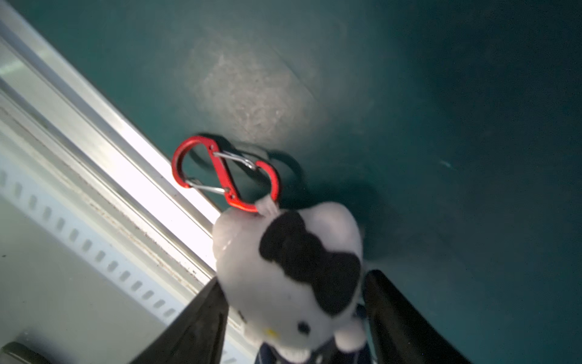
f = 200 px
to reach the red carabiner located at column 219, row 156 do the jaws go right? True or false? false
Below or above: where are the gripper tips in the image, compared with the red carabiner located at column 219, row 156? Below.
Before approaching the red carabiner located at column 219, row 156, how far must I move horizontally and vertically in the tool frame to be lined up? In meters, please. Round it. Left: 0.03 meters, then up: 0.05 meters.
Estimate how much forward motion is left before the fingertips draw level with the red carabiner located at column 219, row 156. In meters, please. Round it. 0.02 meters.
